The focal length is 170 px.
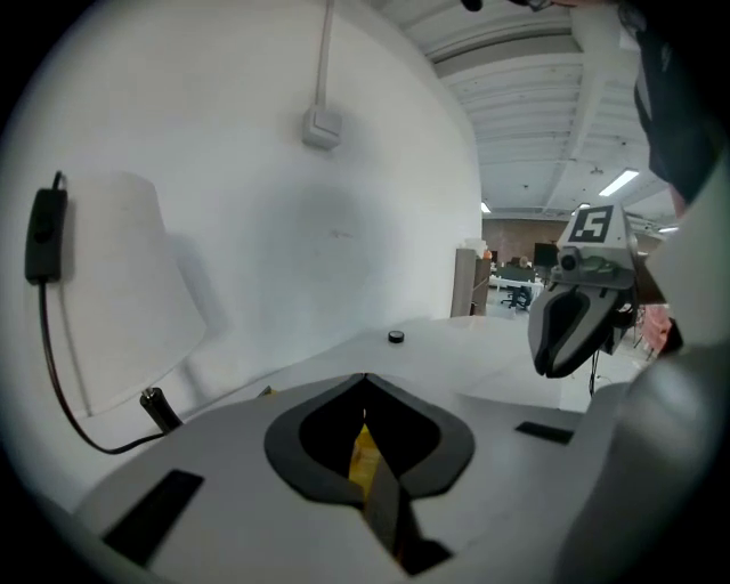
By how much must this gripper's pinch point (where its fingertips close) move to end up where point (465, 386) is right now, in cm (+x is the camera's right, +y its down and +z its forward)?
(21.3, 15.2, 20.3)

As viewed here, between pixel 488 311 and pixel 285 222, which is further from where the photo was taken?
pixel 488 311

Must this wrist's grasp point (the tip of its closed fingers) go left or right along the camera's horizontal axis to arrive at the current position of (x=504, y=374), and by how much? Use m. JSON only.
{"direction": "right", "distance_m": 0.332}

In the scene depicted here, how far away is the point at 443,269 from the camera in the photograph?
963mm

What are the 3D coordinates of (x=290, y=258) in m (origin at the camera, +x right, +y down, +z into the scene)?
(-0.163, -0.073, 0.364)

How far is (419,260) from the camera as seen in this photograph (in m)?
0.750

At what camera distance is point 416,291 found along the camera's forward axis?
77.6 centimetres

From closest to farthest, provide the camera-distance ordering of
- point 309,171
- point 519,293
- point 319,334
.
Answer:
point 309,171 → point 319,334 → point 519,293

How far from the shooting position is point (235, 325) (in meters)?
0.302

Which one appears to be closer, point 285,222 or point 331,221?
point 285,222

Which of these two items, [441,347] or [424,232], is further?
[424,232]

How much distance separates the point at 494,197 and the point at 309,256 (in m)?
5.533

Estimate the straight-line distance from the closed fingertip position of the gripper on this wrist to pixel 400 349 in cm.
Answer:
39.2

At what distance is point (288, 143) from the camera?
29.9 centimetres

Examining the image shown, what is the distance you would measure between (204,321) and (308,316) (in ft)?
0.756

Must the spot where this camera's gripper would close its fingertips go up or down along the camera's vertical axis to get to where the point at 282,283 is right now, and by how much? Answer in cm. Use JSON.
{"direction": "up", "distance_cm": 7.1}

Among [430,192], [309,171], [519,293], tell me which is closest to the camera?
[309,171]

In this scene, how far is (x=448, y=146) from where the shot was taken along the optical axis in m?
0.864

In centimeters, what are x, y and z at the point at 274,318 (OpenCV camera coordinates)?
(-20.0, 6.2, 35.9)

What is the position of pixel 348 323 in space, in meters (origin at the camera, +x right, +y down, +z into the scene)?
(-0.046, 0.098, 0.515)

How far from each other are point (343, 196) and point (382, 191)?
6.66 inches

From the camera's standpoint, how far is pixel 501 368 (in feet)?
1.123

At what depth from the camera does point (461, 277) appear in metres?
1.098

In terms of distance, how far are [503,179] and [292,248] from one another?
4.375 m

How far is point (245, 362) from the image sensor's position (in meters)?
0.322

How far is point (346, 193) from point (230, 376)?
0.533 m

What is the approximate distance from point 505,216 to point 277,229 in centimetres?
636.1
